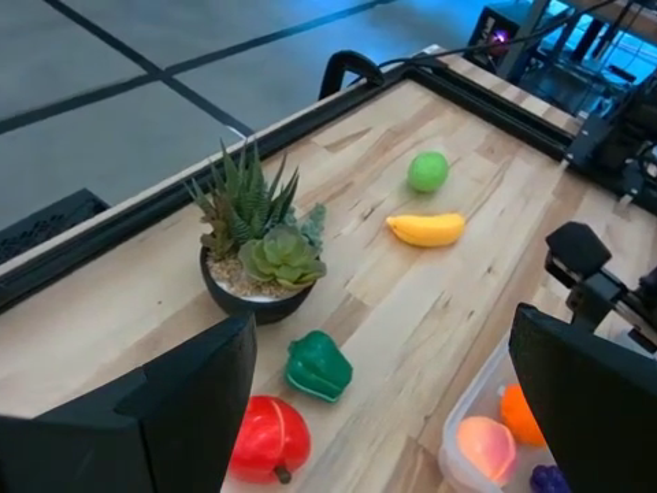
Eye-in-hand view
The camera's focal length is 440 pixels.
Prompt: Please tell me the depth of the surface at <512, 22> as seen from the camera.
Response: 2438 mm

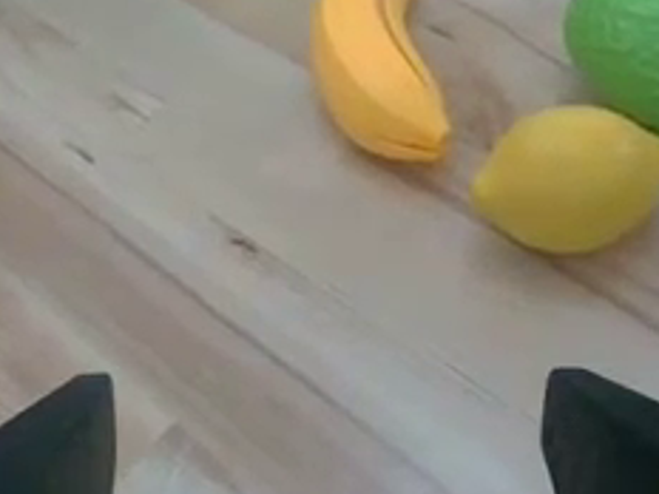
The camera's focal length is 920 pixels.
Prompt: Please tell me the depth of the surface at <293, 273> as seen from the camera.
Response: 297 mm

